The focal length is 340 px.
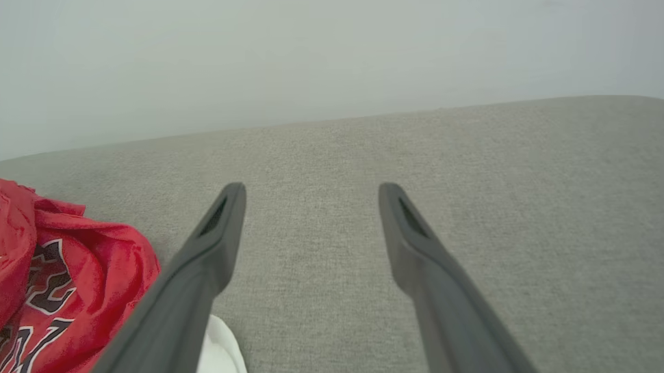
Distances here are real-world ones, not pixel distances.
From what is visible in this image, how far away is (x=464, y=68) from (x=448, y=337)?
55.5 centimetres

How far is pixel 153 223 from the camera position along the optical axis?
0.309m

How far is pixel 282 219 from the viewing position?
290 mm

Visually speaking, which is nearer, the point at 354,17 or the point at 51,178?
the point at 51,178

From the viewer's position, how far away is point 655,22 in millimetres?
483

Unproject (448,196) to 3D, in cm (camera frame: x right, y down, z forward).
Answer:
(9.8, 0.8, 28.9)

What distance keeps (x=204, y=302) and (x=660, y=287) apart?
272 mm

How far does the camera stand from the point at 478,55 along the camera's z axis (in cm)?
52.8

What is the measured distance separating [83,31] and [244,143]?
40.8 centimetres

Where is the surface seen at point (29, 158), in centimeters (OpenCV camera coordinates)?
(-50.1, -4.5, 50.5)

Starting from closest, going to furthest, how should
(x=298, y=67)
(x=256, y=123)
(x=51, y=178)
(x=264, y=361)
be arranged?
(x=264, y=361) → (x=51, y=178) → (x=298, y=67) → (x=256, y=123)

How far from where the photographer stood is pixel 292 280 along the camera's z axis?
0.242 metres

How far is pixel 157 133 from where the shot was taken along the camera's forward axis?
658mm

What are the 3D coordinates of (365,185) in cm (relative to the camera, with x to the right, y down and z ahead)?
(3.1, -0.1, 31.3)

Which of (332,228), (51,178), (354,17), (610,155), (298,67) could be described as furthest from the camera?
(298,67)

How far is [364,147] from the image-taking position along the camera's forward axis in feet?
1.207

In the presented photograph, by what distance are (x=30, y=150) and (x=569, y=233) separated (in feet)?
3.296

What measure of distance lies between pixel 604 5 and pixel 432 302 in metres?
0.610

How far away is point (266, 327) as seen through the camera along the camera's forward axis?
0.219 meters

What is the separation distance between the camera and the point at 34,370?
19.3 centimetres

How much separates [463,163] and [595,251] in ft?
0.399

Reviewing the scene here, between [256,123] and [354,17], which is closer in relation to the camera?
[354,17]

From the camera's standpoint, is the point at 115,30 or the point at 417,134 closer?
the point at 417,134
